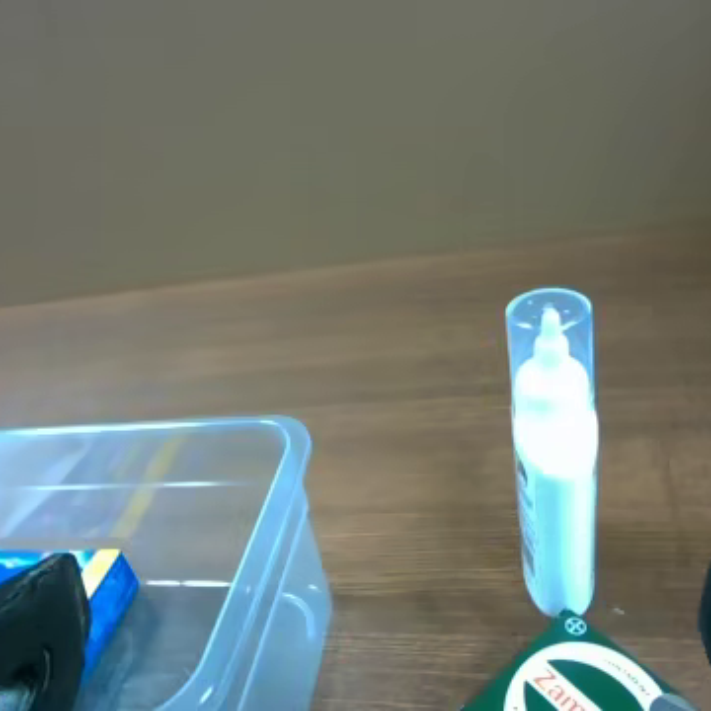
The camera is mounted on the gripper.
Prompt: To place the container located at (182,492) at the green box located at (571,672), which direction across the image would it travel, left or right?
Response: right

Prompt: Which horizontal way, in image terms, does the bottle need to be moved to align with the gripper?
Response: left

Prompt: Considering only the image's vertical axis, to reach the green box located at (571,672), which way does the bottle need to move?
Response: down

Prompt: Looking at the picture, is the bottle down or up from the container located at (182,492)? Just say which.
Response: up

